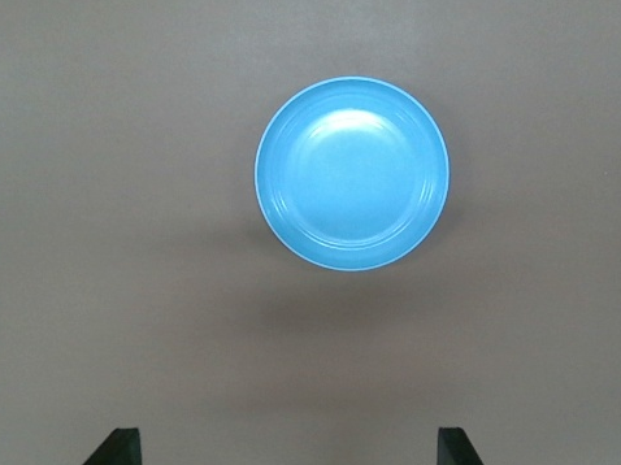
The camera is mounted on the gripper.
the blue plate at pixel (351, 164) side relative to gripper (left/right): right
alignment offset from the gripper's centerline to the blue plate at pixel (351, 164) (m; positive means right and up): (0.040, 0.116)
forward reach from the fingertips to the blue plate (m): 0.373
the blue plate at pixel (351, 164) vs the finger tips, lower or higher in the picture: higher
